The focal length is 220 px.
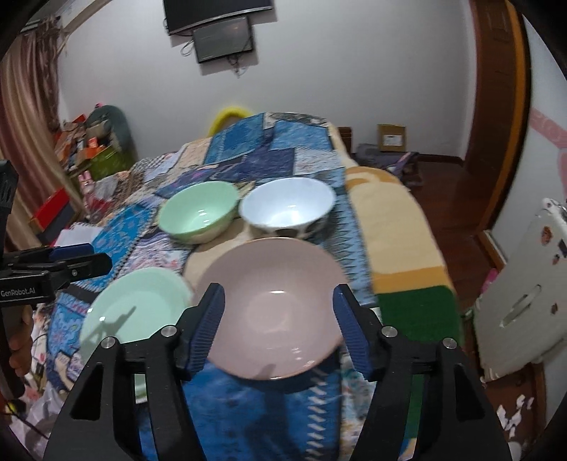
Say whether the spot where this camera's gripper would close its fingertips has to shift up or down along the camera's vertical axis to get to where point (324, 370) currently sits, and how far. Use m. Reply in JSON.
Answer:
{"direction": "down", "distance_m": 0.094}

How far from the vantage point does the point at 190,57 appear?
107.8 cm

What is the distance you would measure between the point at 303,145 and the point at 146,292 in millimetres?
578

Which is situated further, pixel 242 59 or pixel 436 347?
pixel 242 59

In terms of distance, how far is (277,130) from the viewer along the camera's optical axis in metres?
0.71

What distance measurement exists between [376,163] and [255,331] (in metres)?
1.44

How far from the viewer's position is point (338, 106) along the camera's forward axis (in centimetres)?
137.3

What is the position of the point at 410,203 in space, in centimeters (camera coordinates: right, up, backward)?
(21.1, 5.1, -29.9)

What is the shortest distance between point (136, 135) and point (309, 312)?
77.65 inches

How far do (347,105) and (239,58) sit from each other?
860 mm

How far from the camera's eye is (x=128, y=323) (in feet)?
0.76

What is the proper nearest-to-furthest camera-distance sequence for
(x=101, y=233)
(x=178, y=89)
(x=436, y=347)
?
(x=436, y=347) < (x=101, y=233) < (x=178, y=89)

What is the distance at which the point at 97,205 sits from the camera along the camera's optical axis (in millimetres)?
847

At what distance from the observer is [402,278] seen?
0.23 meters

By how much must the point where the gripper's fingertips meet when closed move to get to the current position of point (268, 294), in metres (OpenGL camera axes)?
(-0.012, -0.034, -0.129)

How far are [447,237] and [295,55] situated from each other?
5.005 feet

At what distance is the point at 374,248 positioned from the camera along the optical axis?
0.27 metres

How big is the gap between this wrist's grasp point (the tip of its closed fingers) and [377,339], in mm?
69

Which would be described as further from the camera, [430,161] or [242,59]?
[430,161]

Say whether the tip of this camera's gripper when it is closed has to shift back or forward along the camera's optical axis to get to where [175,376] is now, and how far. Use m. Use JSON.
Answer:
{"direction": "back", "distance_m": 0.076}

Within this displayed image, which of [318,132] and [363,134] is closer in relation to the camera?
[318,132]

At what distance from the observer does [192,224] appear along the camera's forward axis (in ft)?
1.27

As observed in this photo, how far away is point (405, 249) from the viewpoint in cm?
25.1

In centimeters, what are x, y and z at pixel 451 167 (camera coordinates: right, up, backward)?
(169.1, 65.8, -155.4)

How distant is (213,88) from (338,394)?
1720 millimetres

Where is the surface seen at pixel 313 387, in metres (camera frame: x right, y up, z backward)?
(0.034, -0.143, -0.170)

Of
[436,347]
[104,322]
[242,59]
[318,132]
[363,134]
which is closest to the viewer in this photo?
[436,347]
